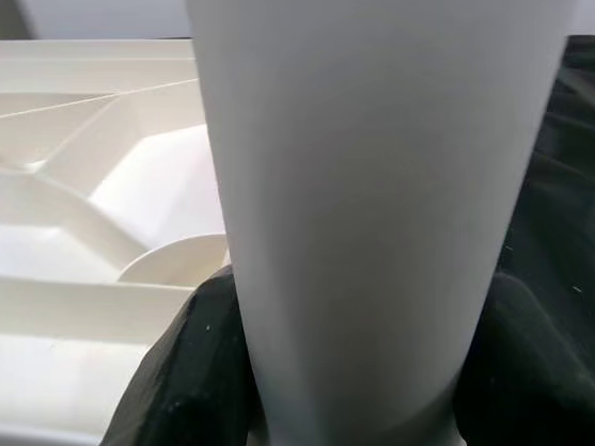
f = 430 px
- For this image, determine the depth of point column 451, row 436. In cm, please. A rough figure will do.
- Around 7 centimeters
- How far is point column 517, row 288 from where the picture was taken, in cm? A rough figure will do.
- Around 6 centimeters
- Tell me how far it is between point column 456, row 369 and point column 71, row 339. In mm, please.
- Around 160 millimeters
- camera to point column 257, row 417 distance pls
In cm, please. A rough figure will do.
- Around 7 centimeters
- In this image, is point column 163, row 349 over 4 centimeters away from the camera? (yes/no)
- Yes
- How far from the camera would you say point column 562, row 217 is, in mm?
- Around 231 millimeters
